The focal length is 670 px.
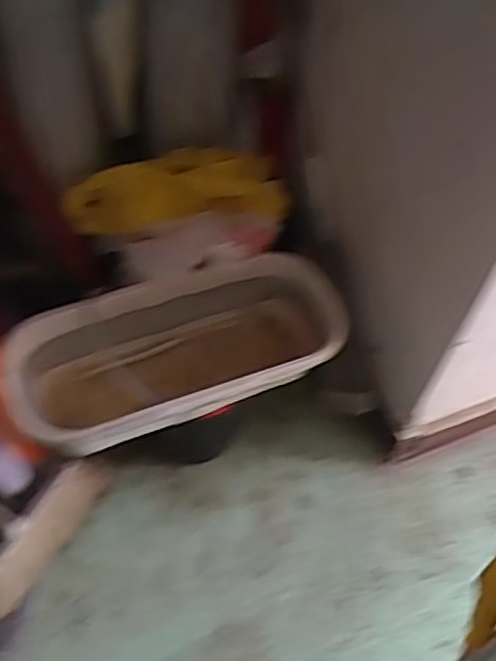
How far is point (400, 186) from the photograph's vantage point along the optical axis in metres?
1.432

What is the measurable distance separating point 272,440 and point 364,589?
33.3cm

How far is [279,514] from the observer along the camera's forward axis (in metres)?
1.316

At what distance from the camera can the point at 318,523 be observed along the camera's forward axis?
1.313 metres

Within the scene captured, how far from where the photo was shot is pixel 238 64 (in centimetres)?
138.2

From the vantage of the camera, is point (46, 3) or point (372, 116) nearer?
point (46, 3)

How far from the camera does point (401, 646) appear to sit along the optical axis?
1170mm

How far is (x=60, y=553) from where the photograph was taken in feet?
4.005

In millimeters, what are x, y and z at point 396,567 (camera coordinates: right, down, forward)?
(276, 441, 1266)

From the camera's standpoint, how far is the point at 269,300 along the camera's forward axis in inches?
49.53

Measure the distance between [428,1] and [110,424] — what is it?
0.822 m

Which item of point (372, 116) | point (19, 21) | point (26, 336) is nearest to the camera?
point (19, 21)

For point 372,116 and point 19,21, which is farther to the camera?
point 372,116

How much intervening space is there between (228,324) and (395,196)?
1.563 feet

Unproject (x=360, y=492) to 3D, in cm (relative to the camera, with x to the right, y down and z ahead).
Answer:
(22.6, 32.4, 135.8)

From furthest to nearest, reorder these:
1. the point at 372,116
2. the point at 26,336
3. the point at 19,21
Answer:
1. the point at 372,116
2. the point at 26,336
3. the point at 19,21

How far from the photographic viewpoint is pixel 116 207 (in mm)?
1215

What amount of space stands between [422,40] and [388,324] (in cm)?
55.8

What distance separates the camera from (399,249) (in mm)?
1464

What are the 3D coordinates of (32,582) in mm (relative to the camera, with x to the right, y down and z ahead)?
(-372, 435, 1163)

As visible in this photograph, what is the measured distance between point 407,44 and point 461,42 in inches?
4.20

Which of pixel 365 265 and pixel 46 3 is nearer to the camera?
pixel 46 3

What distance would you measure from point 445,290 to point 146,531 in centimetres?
80.1
